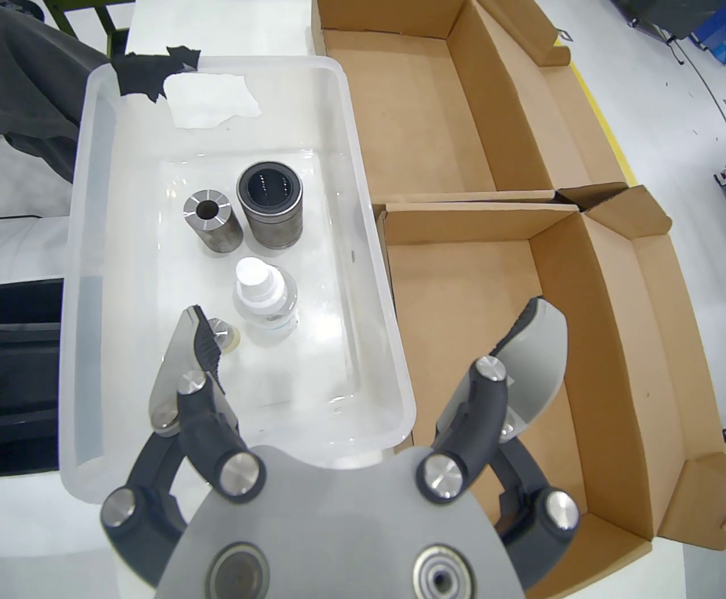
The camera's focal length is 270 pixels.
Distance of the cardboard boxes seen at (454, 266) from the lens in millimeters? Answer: 298mm
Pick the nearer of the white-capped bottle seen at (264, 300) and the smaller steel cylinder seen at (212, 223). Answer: the white-capped bottle
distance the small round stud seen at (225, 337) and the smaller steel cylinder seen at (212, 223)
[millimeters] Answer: 93mm
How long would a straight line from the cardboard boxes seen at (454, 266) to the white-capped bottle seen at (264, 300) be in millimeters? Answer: 224mm
